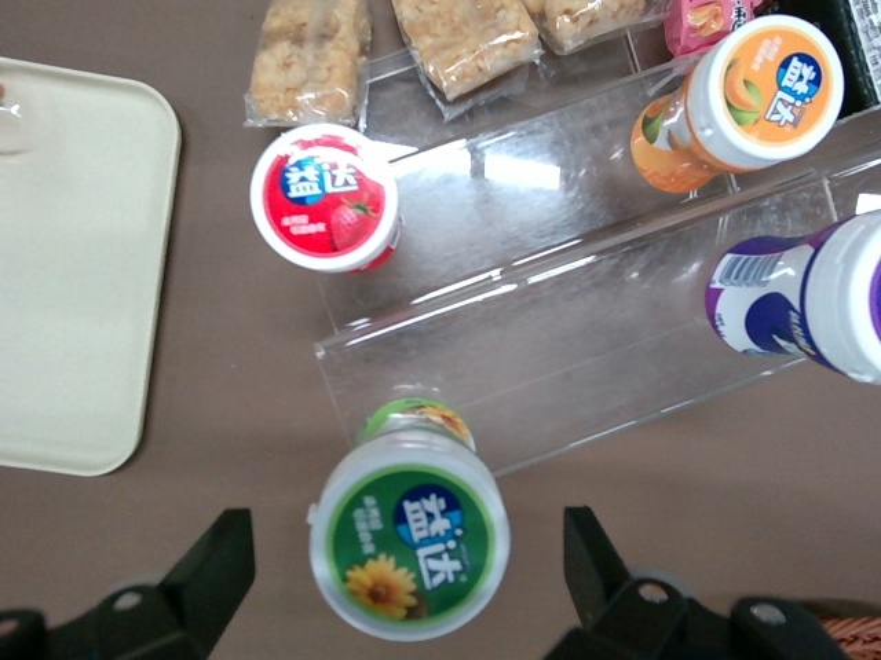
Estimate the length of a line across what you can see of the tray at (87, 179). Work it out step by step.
Physical size ≈ 27.2 cm
Opposite edges: (90, 73), (90, 475)
Size in the image = 475 − 73 = 402 px
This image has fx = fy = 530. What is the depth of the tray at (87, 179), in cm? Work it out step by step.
Depth = focal length × physical size ÷ size in the image = 530 × 27.2 ÷ 402 = 35.9 cm
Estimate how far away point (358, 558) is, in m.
0.141
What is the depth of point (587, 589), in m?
0.116
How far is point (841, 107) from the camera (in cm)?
24.3
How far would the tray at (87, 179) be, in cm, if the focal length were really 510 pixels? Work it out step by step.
Depth = focal length × physical size ÷ size in the image = 510 × 27.2 ÷ 402 = 34.5 cm
